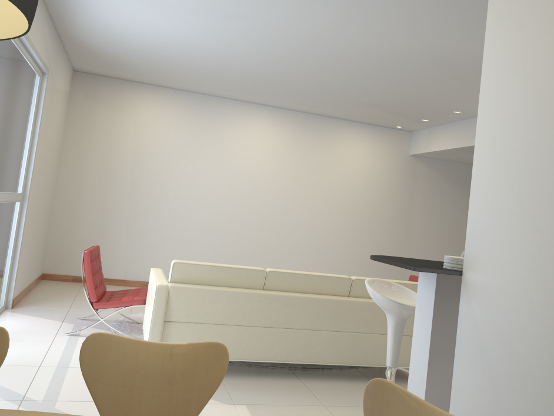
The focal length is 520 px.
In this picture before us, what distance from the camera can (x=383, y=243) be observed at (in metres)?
9.37

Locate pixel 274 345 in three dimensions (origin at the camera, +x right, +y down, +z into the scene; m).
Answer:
(-0.02, 1.15, 4.45)

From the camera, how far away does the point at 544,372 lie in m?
2.07

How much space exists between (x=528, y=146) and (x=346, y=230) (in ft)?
22.8

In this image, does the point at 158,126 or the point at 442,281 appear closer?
the point at 442,281

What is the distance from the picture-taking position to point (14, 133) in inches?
197

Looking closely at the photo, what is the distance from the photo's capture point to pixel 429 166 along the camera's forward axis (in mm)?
9598

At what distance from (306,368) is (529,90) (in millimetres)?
3432

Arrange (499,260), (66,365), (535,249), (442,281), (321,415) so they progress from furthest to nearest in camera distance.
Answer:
(66,365) → (321,415) → (442,281) → (499,260) → (535,249)

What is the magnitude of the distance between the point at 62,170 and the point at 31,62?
2.95m

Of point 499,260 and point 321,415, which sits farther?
point 321,415

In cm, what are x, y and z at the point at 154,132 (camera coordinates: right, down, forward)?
(-195, -121, 823)

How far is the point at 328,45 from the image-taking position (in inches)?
210

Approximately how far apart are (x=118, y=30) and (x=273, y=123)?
354 centimetres

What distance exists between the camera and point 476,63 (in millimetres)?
5350

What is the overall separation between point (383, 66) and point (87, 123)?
4.64 metres

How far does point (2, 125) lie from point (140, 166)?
3713 millimetres

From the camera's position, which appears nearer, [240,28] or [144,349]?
[144,349]

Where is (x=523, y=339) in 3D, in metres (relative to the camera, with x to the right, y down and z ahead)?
(1.02, 0.54, 2.19)

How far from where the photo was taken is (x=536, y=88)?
226 cm

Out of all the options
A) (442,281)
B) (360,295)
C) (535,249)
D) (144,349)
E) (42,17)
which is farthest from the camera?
(42,17)

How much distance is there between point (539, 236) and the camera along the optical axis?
216 cm

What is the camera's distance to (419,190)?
9.55 metres
